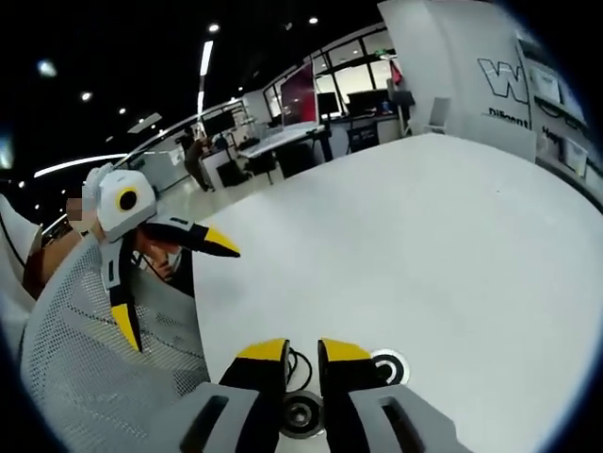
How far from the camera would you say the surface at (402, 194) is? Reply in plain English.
The camera is 0.340 m from the surface at (402, 194).

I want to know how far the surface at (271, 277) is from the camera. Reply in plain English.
The depth is 0.253 m.

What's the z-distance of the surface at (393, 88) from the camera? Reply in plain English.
1.623 m, roughly.

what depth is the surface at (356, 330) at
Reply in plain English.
It's roughly 0.169 m from the lens.

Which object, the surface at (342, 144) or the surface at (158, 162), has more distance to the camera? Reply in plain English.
The surface at (158, 162) sits farther back.

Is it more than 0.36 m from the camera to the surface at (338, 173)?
yes

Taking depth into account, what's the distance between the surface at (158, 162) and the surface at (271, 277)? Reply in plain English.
Roughly 5.436 m.

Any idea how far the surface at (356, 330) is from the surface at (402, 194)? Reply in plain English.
roughly 0.279 m

